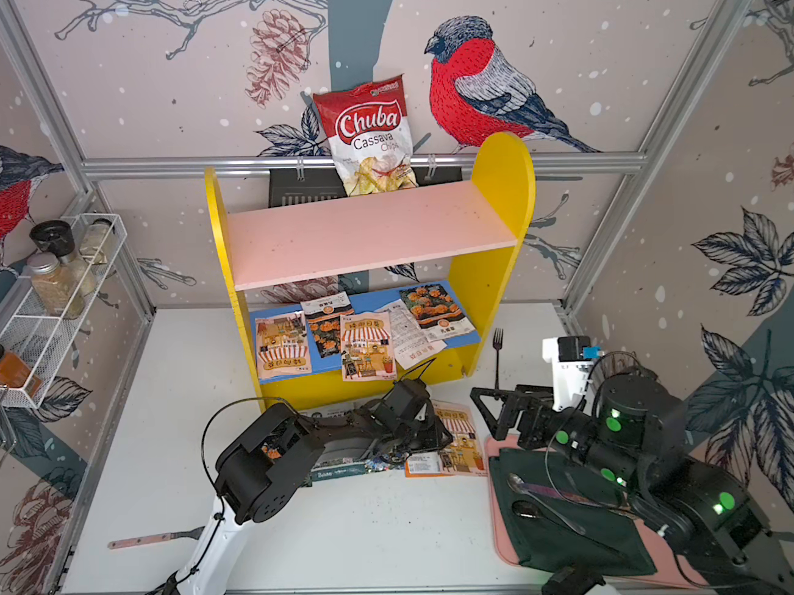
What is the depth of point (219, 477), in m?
0.576
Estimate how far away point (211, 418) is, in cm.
54.7
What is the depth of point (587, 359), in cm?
53.3
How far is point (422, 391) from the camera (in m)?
0.806
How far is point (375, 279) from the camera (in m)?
1.241
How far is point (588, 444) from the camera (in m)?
0.510
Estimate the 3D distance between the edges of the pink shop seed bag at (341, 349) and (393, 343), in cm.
11.2
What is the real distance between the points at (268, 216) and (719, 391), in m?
0.876
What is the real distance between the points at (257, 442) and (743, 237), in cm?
85.8
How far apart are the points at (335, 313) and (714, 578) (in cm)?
75.3
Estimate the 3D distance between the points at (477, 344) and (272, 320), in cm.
46.3
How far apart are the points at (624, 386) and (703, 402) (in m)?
0.560
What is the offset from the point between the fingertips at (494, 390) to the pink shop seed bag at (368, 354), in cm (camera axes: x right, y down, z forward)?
-16.0, -4.3, 30.3
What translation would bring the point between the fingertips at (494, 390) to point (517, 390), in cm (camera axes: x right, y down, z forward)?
4.2, 0.2, 2.1
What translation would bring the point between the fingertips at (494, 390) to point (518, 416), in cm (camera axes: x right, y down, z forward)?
-0.2, 2.3, -8.8
